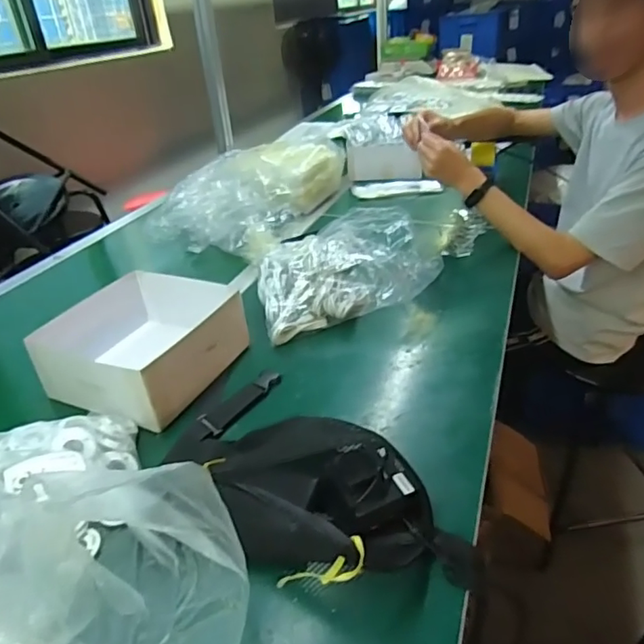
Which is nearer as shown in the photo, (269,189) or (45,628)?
(45,628)

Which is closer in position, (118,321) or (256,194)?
(118,321)

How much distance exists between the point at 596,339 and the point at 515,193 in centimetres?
60.9

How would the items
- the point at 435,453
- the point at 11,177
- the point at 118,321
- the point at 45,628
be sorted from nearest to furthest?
the point at 45,628
the point at 435,453
the point at 118,321
the point at 11,177

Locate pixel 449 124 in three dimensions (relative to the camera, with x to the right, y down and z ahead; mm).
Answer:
(277, -430, 1119)

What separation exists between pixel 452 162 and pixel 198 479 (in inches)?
31.05

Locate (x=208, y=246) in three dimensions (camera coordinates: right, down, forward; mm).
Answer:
(-242, -163, 1133)

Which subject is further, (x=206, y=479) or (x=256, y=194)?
(x=256, y=194)

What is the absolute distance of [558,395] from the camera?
5.195 ft

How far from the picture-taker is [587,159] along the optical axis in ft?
3.775

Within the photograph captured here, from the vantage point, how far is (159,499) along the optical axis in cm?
49.2

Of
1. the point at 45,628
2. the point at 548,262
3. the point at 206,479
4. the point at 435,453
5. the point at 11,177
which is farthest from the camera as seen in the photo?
the point at 11,177

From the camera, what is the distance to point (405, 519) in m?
0.496

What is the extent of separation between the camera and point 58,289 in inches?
47.08

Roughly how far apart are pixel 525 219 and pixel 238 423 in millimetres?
677

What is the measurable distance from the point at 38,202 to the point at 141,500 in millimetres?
1667

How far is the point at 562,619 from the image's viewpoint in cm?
139.1

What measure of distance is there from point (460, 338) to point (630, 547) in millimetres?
1055

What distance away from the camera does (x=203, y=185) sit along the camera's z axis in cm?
116.2

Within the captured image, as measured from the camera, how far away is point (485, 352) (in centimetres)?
72.6

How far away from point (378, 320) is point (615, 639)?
1126mm

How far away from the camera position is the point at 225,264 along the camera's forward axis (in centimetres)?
116.9

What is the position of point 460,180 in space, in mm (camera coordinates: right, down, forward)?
(272, -279, 1016)
